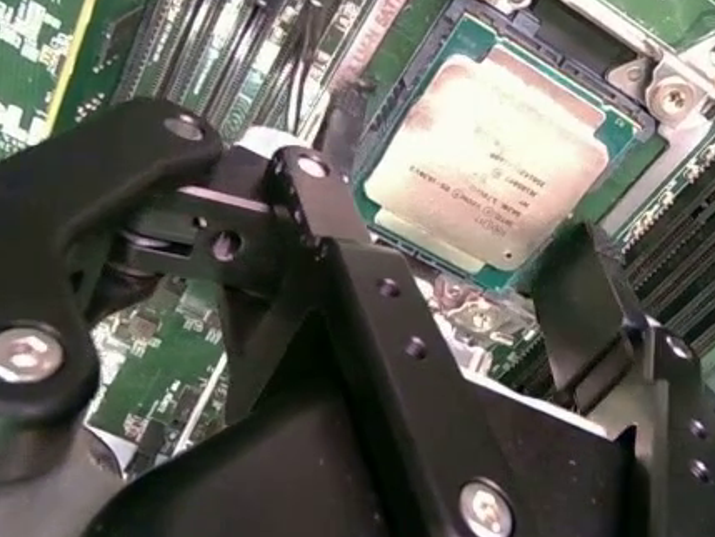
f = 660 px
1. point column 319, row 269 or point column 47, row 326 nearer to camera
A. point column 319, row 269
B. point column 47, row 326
B
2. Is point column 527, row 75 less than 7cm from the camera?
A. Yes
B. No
B
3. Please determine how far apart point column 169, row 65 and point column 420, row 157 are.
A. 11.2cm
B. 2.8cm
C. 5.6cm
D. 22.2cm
C
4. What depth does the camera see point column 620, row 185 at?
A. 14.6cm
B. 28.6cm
A
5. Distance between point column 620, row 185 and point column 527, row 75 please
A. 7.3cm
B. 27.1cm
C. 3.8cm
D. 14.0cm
C
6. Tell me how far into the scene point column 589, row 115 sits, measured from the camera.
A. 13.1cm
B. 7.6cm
A
